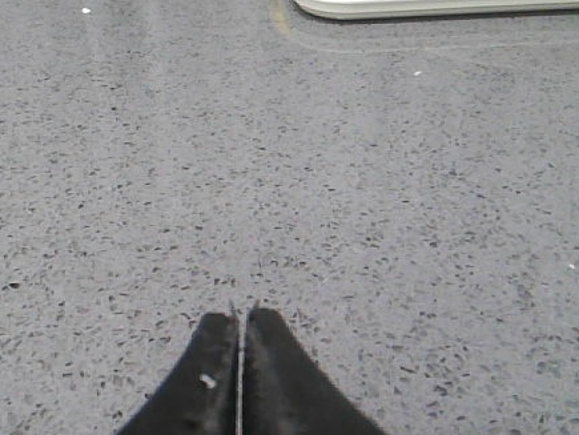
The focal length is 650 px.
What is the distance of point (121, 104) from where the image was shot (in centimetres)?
29.9

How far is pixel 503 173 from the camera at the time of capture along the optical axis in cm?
25.3

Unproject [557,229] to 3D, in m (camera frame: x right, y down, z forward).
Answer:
(0.088, 0.004, 0.225)

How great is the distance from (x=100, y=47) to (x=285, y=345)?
30.2cm

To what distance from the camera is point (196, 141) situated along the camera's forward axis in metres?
0.27

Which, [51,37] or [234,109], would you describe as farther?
[51,37]

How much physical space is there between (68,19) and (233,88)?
15.1 cm

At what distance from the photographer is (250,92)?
0.31 meters

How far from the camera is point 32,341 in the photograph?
0.18m

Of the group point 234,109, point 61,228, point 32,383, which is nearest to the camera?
point 32,383

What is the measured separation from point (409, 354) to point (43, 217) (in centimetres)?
13.2

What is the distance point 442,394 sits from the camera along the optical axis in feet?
0.55

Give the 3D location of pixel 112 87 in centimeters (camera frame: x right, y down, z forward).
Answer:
(-8.7, -6.4, 31.4)

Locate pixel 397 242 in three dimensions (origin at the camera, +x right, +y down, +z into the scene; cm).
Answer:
(3.5, 0.8, 21.7)

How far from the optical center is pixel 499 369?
17.4cm

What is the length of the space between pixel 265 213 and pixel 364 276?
0.04m

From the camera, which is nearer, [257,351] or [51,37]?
[257,351]

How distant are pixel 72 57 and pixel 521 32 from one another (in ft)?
0.82

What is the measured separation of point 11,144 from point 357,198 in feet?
0.48

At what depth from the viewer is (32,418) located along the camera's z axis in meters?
0.16

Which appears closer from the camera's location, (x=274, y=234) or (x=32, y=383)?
(x=32, y=383)

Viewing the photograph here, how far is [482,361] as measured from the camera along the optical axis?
177 millimetres

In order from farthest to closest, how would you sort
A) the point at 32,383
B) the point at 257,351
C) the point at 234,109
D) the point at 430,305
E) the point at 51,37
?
the point at 51,37 > the point at 234,109 > the point at 430,305 > the point at 32,383 > the point at 257,351
